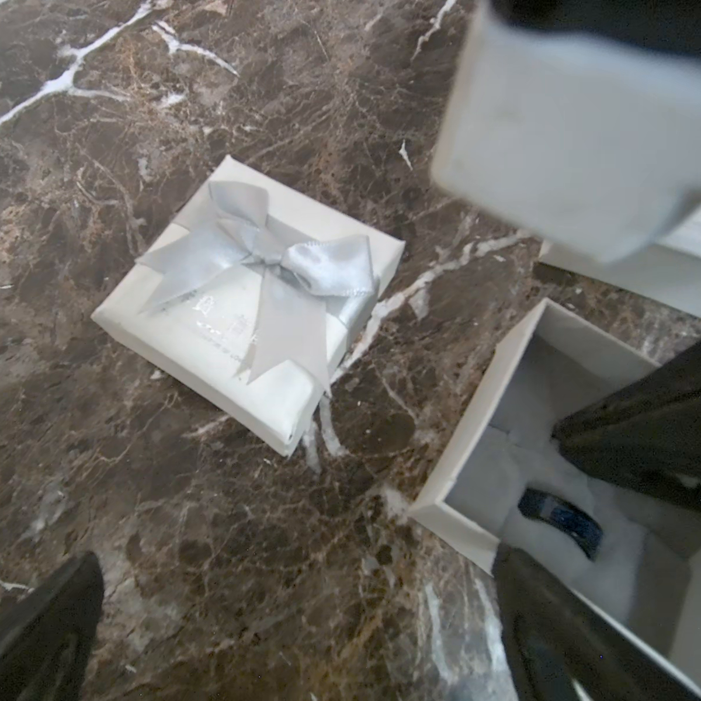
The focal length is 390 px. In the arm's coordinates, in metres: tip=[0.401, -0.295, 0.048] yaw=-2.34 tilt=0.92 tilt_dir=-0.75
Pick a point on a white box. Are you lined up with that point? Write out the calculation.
White box: at (194, 337)
Spot straight below the gripper: (300, 564)
Gap right in the image ≈ -0.031 m
Gap up in the image ≈ 0.058 m
Image right, in the arm's axes = (cos(yaw), sin(yaw)) = (cos(-2.34), sin(-2.34)) = (-0.696, -0.718)
Image up, in the arm's axes = (-sin(yaw), cos(yaw)) = (0.718, -0.696)
Move = gap right × image right + gap up × image up = -0.031 × (-0.696, -0.718) + 0.058 × (0.718, -0.696) = (0.063, -0.018) m
Goal = tip + move = (0.401, -0.295) + (0.063, -0.018) = (0.464, -0.313) m
Length of the move = √(0.063² + (-0.018)²) = 0.066 m
Lined up (within 0.02 m)? 0.066 ≥ 0.02, so no
